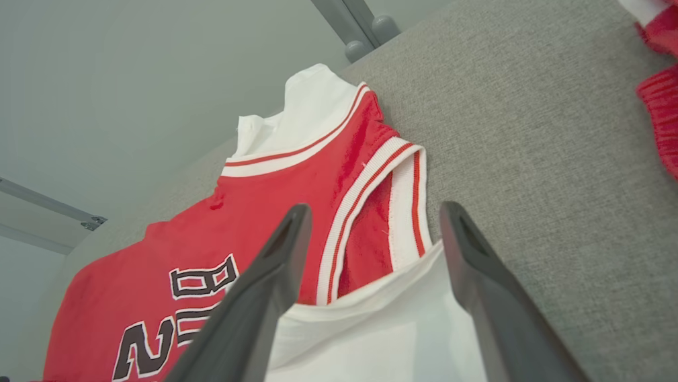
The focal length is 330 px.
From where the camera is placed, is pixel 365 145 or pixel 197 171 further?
pixel 197 171

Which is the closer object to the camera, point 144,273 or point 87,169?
point 144,273

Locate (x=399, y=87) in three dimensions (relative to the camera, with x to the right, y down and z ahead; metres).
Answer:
(0.043, -0.073, 0.231)

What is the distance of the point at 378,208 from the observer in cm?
17.9

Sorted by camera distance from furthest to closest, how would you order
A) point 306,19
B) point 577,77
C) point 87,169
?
point 87,169
point 306,19
point 577,77

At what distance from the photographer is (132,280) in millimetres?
320

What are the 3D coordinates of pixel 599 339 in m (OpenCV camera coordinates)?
(0.087, 0.050, 0.103)

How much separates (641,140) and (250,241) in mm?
220

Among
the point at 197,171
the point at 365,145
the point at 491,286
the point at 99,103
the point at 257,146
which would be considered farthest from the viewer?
the point at 99,103

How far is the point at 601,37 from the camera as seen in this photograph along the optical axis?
15.1 centimetres

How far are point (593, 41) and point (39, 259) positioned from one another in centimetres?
121.8

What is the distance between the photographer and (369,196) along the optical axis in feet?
0.606

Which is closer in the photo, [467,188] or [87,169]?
[467,188]

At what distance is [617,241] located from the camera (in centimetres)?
11.1

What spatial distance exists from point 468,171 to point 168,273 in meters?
0.242

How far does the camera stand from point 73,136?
2.487 feet

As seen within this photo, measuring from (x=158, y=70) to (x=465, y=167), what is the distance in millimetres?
644

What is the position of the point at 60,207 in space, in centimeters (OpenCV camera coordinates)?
(-80.1, 4.7, 97.7)

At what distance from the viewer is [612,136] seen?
0.418 ft

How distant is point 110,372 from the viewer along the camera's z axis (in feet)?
0.881

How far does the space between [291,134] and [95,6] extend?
19.64 inches

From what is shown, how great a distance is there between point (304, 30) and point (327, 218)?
470 mm

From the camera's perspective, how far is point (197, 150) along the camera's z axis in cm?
79.3
